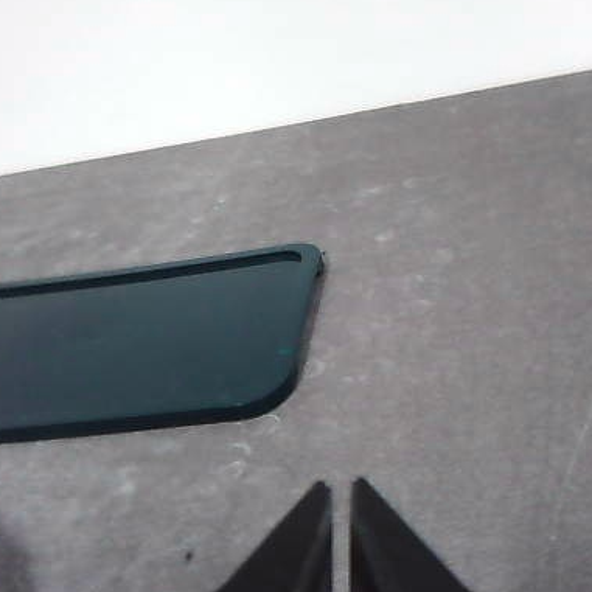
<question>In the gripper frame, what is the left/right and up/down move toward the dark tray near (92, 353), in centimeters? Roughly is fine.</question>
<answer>14 centimeters to the left and 8 centimeters down</answer>
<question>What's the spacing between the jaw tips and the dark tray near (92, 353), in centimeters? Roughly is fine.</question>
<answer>32 centimeters</answer>
